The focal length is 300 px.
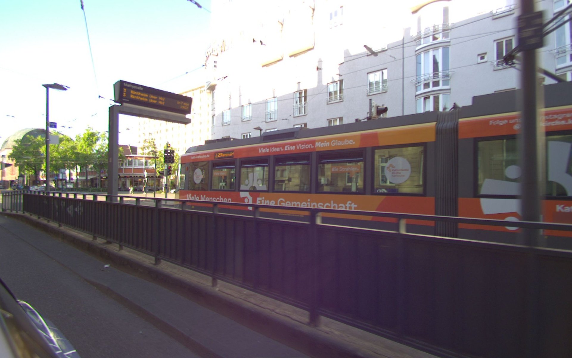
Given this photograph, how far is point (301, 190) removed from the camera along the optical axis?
9.34 m

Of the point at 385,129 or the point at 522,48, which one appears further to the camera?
the point at 385,129

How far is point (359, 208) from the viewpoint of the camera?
26.5 feet

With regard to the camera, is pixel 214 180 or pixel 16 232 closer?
pixel 16 232

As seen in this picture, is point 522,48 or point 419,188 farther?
point 419,188

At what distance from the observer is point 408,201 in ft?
23.8

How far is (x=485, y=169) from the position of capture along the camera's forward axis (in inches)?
247

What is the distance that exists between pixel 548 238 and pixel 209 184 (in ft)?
35.1

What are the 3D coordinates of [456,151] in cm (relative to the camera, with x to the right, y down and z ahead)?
(393, -58, 667)

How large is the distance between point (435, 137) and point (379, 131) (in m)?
1.36

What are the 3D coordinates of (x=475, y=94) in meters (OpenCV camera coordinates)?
(4.39, -1.83, 6.73)

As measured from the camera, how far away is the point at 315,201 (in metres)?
9.00

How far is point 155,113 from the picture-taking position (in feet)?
21.3

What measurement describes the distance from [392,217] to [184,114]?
5674 millimetres

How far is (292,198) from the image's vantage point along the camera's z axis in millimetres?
9608

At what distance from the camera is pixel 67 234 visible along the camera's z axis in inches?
276

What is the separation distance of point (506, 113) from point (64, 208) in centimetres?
1062

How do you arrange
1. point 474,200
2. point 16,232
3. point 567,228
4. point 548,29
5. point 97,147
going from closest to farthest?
point 548,29 → point 567,228 → point 474,200 → point 16,232 → point 97,147

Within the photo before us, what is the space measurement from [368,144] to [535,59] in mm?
6360

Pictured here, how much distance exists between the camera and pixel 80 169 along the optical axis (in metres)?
75.3

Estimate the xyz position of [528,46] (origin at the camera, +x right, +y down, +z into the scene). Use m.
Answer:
(1.38, -0.71, 1.66)

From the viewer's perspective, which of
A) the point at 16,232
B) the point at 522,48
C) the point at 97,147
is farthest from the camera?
the point at 97,147

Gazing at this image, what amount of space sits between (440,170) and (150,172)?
7008 centimetres
